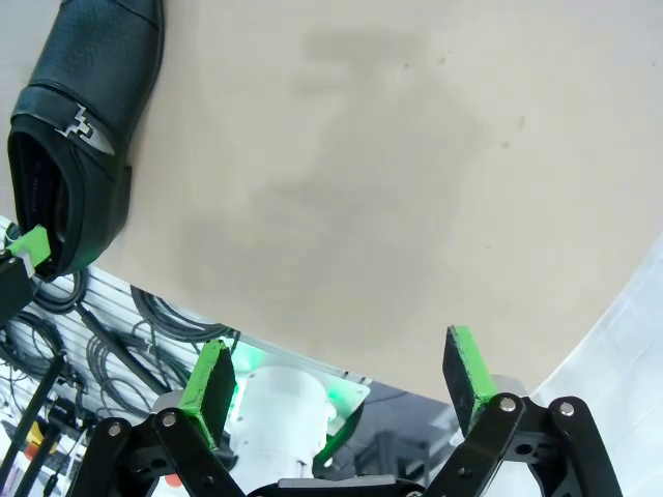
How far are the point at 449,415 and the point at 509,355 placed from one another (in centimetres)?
162.0

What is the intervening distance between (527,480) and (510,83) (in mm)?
1616

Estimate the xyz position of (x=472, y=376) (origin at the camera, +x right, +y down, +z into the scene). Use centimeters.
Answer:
(4.2, 3.5, 10.3)

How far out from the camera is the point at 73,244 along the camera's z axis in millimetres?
222

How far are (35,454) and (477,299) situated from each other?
873 mm

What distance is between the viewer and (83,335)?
564mm

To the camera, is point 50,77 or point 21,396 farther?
point 21,396

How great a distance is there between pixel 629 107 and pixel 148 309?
0.636 metres

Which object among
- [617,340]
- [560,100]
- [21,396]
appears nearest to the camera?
[560,100]

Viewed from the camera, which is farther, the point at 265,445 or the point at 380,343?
the point at 265,445

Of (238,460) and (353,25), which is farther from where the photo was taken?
(238,460)

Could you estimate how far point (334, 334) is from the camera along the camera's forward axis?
0.351 metres

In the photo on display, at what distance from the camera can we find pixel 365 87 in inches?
9.72

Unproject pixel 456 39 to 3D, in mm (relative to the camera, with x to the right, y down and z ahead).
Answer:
(88, -156, 226)

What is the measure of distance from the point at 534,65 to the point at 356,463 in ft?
7.344

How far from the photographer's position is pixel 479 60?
23.2 cm

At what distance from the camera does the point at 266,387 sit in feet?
1.727

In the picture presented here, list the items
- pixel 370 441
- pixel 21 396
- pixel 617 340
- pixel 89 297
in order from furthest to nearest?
pixel 370 441 > pixel 617 340 > pixel 21 396 > pixel 89 297

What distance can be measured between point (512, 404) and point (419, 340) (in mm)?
270

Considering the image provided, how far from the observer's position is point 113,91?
0.208 meters

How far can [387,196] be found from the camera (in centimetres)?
28.5

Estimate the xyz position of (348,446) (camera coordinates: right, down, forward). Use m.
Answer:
(0.089, 1.052, 1.916)

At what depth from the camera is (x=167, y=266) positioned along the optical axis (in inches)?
12.61
